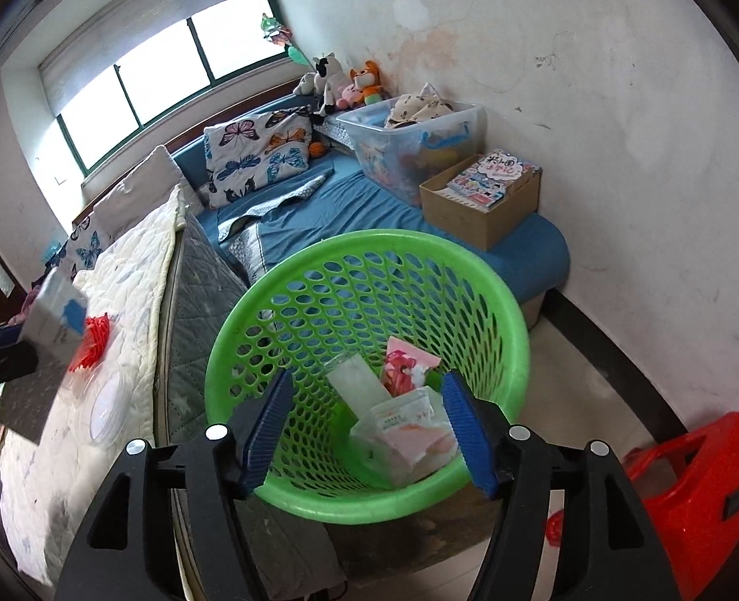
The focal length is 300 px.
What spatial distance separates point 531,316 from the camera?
77.4cm

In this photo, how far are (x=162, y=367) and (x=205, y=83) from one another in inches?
98.02

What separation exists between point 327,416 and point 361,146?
0.820 meters

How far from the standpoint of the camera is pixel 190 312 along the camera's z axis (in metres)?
0.315

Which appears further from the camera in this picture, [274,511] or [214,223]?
[214,223]

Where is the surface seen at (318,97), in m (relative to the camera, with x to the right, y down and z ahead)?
(-0.276, -1.109, 1.326)

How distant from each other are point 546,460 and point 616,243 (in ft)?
2.266

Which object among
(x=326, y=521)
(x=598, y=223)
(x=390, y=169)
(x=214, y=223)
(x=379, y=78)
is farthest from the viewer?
(x=214, y=223)

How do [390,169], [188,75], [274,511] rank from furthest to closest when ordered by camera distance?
[188,75]
[390,169]
[274,511]

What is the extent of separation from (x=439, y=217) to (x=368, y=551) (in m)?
0.684

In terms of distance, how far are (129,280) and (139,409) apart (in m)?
0.274

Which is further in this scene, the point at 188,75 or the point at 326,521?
the point at 188,75

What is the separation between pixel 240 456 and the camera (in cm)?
6.7

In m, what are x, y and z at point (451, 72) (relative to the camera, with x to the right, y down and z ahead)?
(0.249, -0.687, 0.670)

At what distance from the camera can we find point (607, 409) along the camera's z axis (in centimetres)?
60.7

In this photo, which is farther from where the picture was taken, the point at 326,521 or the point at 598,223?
the point at 598,223

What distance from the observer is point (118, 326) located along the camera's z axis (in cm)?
27.1

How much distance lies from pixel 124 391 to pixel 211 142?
1488mm

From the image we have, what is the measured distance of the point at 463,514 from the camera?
0.953ft

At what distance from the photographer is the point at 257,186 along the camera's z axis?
4.123 feet

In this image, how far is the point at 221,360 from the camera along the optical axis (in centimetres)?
24.3

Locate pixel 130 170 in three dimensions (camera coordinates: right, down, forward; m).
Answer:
(-1.761, -0.959, 1.481)

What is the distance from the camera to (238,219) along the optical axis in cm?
102.7
